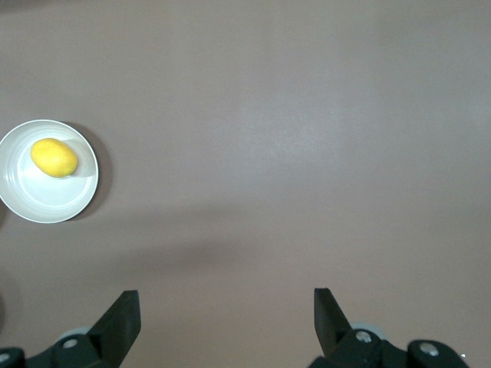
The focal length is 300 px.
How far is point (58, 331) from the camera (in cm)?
60.5
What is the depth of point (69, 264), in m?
0.598
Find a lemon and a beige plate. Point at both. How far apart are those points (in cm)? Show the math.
Lemon: at (54, 156), depth ≈ 52.6 cm
Beige plate: at (46, 203), depth ≈ 58.5 cm
Gap in the image plane ≈ 10.3 cm
Depth gap = 58.5 − 52.6 = 5.9 cm
Straight-line distance = √(gap in the image plane² + depth gap²) = √(10.3² + 5.9²) = 11.9 cm
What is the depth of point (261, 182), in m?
0.596
